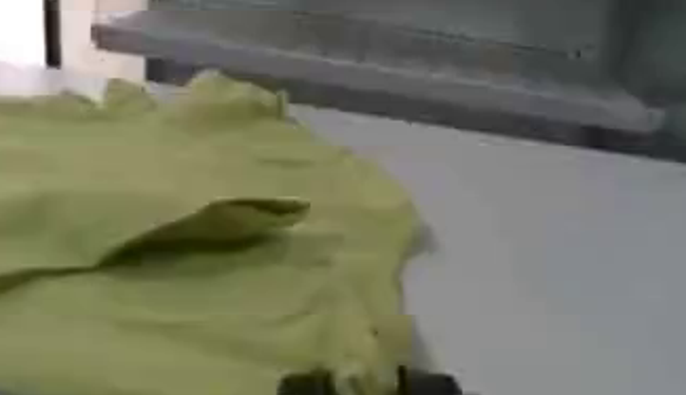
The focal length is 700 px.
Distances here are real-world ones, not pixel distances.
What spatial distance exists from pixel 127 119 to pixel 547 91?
0.797 metres

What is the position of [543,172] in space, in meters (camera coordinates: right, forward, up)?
(0.143, 0.497, 0.017)

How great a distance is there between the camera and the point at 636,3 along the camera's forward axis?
133.6 centimetres

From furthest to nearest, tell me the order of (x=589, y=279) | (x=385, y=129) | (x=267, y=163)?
(x=385, y=129), (x=267, y=163), (x=589, y=279)

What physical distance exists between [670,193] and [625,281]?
17.9 cm

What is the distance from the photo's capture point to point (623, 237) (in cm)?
39.7

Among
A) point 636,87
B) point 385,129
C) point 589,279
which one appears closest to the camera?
point 589,279

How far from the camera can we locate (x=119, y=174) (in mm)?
378

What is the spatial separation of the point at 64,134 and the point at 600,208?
336 millimetres

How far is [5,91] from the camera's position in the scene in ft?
1.658

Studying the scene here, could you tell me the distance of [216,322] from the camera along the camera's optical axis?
0.258 meters

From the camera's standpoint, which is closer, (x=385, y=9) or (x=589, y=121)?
(x=589, y=121)

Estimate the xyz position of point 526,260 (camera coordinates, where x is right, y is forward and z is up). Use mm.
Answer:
(93, 350, -32)

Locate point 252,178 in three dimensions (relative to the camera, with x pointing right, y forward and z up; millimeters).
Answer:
(-51, 401, 10)

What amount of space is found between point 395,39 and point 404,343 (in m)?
1.107

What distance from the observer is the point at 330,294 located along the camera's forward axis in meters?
0.287

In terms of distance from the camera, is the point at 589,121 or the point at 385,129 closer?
the point at 385,129

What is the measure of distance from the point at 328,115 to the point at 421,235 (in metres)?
0.224

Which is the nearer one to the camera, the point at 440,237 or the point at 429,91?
the point at 440,237

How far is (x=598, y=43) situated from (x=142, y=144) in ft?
3.906

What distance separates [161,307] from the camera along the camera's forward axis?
265mm

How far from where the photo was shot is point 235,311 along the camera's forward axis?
26.8cm

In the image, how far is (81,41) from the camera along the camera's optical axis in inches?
59.95
